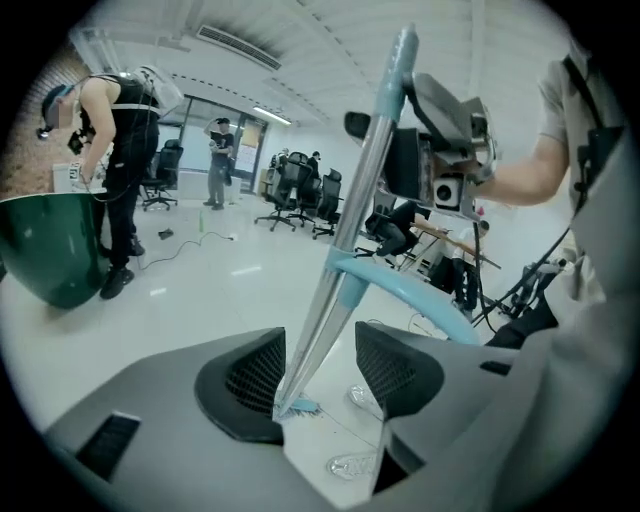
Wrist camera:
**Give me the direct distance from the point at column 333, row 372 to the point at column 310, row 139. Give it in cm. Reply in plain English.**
A straight line from the point at column 333, row 372 to the point at column 310, row 139 would be 533 cm long.

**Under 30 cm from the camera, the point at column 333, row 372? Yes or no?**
no

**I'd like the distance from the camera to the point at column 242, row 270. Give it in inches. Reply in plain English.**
The depth of the point at column 242, row 270 is 44 in.

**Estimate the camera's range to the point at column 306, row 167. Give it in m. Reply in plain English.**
The point at column 306, row 167 lies at roughly 1.95 m from the camera.

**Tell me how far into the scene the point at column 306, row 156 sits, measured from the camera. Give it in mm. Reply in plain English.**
From the lens, the point at column 306, row 156 is about 1854 mm away.

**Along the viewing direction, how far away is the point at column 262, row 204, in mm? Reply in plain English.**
In this image, the depth of the point at column 262, row 204 is roughly 3782 mm.

